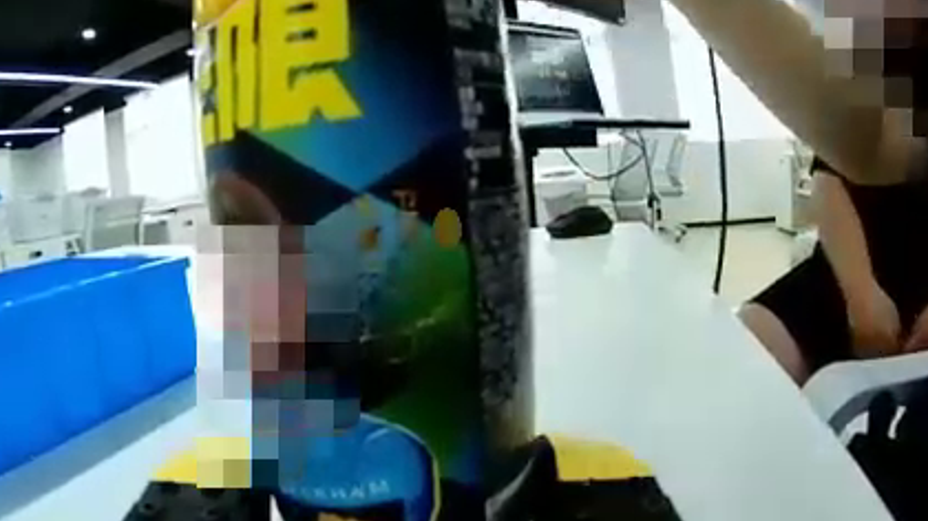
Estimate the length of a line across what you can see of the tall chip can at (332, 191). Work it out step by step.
Real size ≈ 4.9 cm
Edge pixels: (211, 206), (520, 168)
Apparent size = √((520 - 211)² + (206 - 168)²) = 311 px
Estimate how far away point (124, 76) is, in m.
4.82
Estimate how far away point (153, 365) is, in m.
0.23
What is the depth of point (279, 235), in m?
0.07
